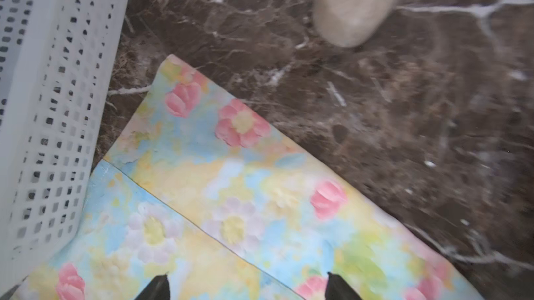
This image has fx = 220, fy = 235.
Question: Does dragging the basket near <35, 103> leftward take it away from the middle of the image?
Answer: Yes.

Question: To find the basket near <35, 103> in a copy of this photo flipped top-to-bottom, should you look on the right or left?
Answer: Left.

